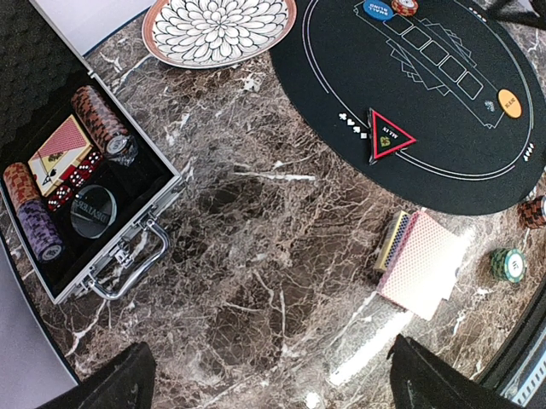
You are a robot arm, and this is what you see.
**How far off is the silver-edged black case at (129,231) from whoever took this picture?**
27.5cm

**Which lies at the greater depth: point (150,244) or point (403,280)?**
point (150,244)

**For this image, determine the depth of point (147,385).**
8.4cm

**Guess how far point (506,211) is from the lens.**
29.0cm

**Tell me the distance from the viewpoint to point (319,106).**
32.2cm

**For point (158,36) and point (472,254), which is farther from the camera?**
point (158,36)

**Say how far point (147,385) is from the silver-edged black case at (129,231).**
21.7cm

